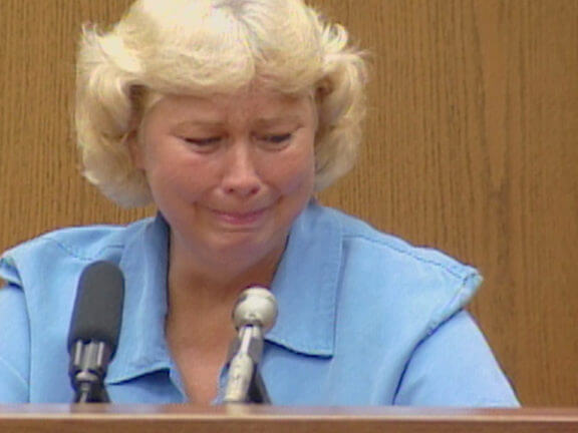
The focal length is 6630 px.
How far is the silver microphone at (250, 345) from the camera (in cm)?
524.0
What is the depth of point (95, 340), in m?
5.294
